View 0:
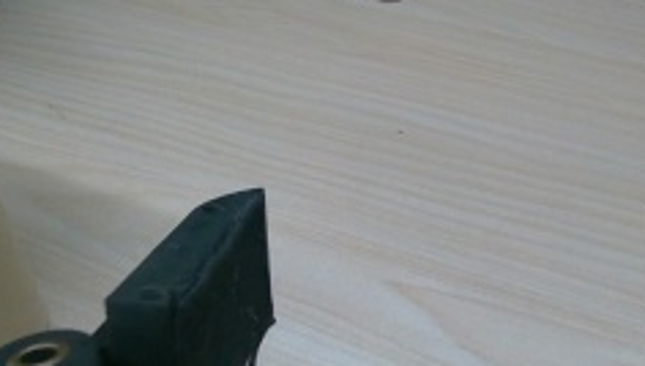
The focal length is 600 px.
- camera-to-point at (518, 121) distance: 30 centimetres
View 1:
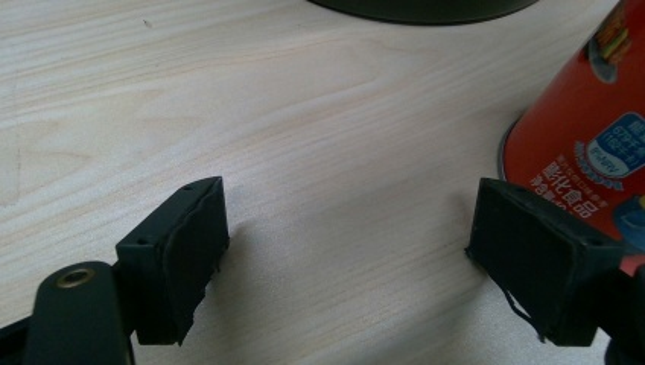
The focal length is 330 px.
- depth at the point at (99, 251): 10 centimetres
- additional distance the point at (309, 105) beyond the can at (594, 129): 5 centimetres
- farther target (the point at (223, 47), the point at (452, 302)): The point at (223, 47)
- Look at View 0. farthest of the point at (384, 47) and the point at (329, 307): The point at (384, 47)
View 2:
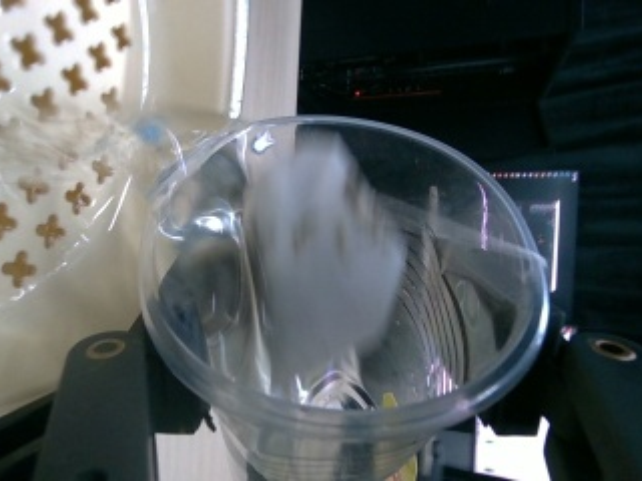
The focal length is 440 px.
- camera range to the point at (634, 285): 190 centimetres
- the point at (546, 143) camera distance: 183 centimetres
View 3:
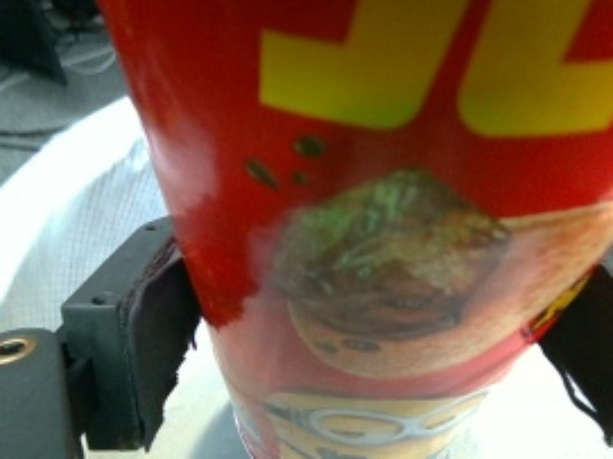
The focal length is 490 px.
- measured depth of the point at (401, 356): 6 centimetres
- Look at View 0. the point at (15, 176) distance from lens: 28 centimetres
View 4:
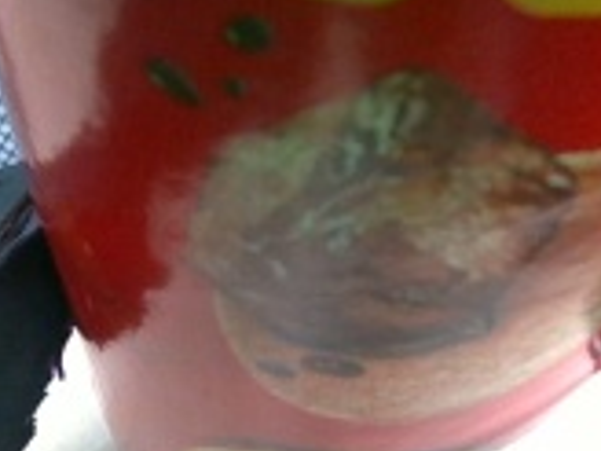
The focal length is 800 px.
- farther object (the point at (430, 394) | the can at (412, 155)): The point at (430, 394)
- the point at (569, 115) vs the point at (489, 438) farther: The point at (489, 438)
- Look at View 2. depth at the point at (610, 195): 186 centimetres
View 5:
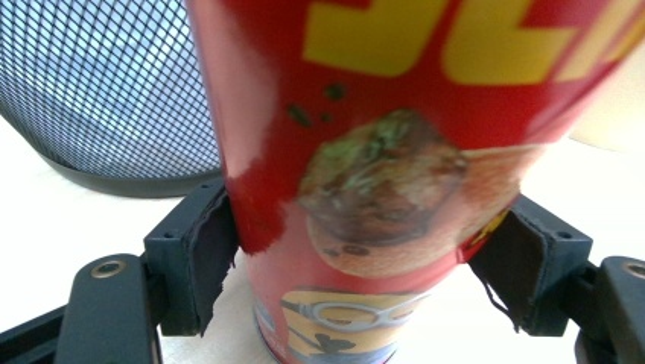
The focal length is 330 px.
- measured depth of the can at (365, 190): 5 centimetres
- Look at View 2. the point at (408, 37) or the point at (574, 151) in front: The point at (408, 37)
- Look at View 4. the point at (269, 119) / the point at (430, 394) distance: 3 centimetres
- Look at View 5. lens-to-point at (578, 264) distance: 7 centimetres
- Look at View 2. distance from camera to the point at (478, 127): 187 centimetres
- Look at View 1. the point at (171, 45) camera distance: 15 centimetres
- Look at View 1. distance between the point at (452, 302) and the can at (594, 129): 6 centimetres
